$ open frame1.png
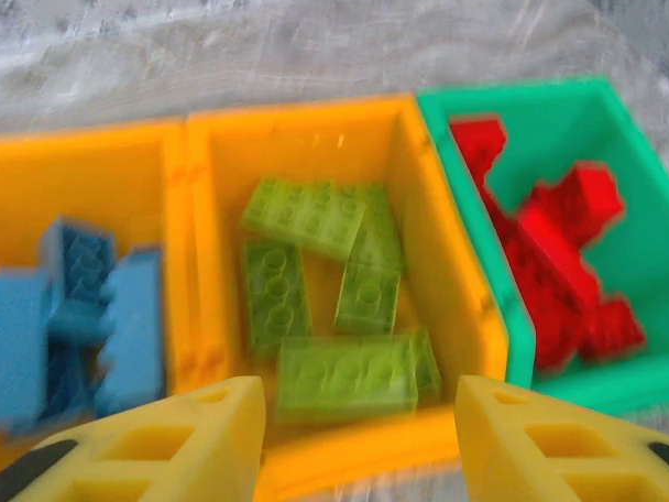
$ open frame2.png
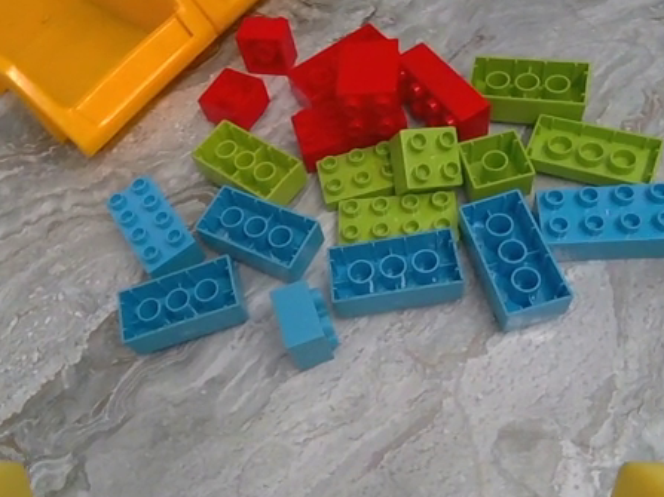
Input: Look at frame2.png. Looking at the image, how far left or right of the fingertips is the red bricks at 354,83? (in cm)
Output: 1.9 to the right
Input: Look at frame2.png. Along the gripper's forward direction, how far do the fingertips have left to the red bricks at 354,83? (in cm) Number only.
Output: 24.9
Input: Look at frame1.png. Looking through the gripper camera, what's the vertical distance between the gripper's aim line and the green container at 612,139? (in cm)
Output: 1.7 up
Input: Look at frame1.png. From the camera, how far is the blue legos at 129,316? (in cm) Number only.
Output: 18.7
